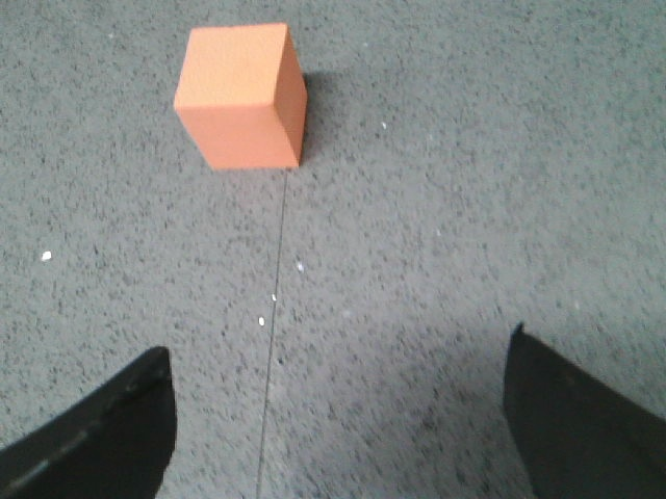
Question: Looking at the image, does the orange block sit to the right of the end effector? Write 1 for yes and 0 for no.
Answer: 0

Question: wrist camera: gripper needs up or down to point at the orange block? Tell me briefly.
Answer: Shift up, then it points at the orange block.

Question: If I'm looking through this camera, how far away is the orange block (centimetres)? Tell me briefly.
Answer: Maybe 28.5 cm.

